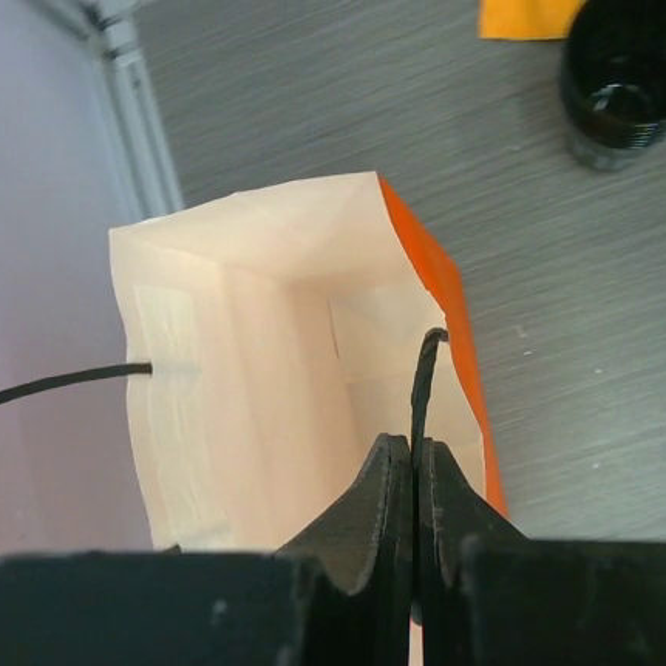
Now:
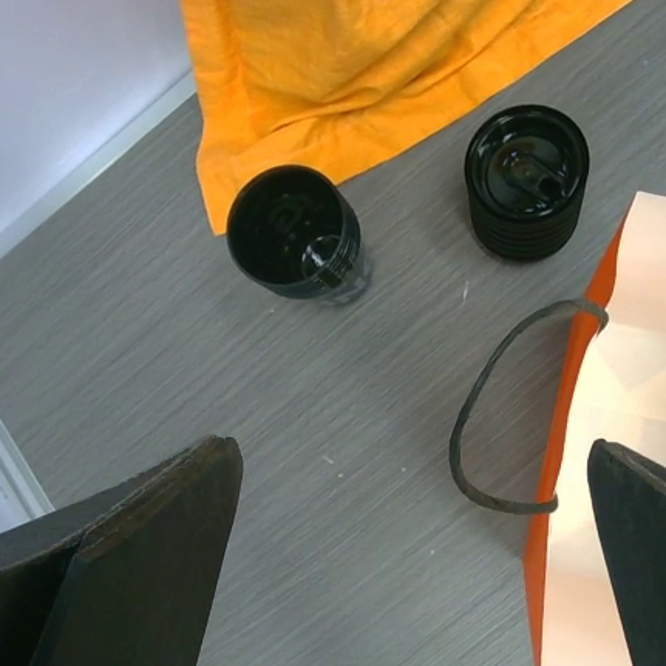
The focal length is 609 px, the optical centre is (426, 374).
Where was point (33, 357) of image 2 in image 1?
[225, 101]
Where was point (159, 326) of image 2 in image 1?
[381, 118]
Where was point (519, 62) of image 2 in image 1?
out of view
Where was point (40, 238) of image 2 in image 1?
out of view
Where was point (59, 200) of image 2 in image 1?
out of view
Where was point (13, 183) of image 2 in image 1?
out of view
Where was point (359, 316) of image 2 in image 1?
[612, 190]
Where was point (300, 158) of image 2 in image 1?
out of view
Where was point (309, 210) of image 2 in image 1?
[637, 46]
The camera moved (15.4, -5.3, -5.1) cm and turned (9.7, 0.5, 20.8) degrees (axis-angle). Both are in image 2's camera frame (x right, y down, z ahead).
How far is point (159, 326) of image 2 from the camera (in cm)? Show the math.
Same point in image 1: (381, 118)
Lens distortion: small
Corrected for the turn = (381, 118) rotated by (-9.7, -0.5, -20.8) degrees = (312, 261)
Disparity in x = 312 - 159 = 153 px
Pixels from centre = 312 - 426 = -114 px
Depth = (focal length * move right - pixels from centre * move ahead) / disparity = (609 * 15.4 - (-114) * (-5.1)) / 153 = (9378.6 - 581.4) / 153 = 8797.2 / 153 = 57.5 cm
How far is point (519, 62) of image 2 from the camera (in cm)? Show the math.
Same point in image 1: out of view, so can't triangulate
Estimated depth ≈ 53.8 cm
